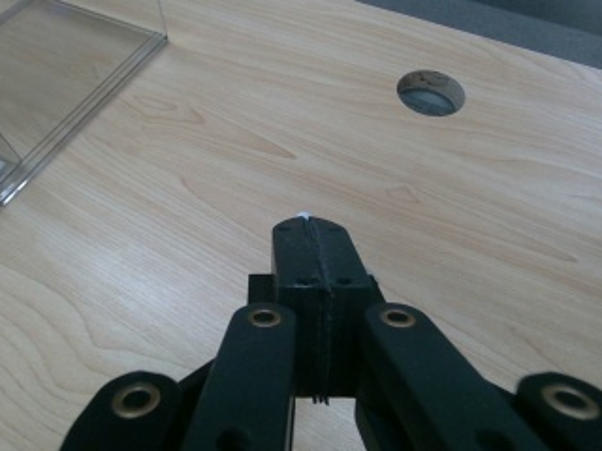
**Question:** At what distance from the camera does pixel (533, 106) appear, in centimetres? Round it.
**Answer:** 30 centimetres

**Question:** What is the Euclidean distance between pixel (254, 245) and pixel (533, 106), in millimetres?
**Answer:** 226 millimetres

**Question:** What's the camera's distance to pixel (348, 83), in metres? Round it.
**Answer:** 0.31 metres

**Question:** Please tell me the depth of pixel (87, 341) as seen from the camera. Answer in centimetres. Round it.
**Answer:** 20 centimetres

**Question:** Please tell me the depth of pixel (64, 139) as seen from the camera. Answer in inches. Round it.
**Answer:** 11 inches

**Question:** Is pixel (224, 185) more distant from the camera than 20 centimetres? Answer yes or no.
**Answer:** Yes

